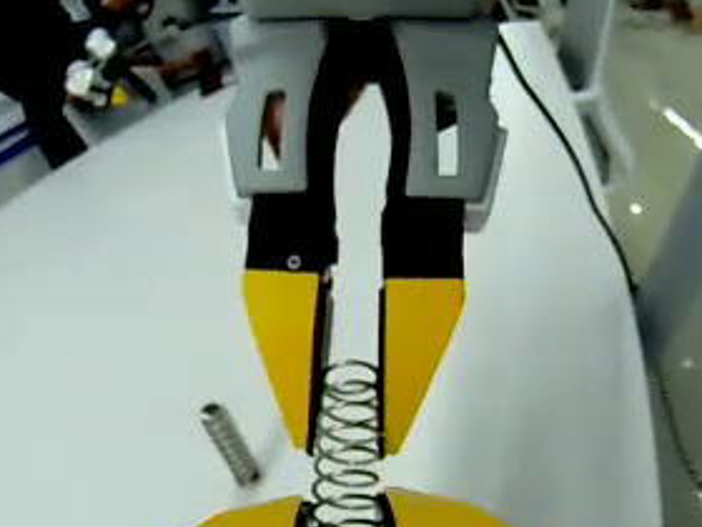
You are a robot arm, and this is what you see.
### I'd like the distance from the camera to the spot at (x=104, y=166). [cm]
104.8 cm

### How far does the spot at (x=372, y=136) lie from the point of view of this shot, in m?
0.763 m

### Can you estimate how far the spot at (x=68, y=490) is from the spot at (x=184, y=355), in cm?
14.5 cm

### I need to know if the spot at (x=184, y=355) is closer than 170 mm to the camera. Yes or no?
no

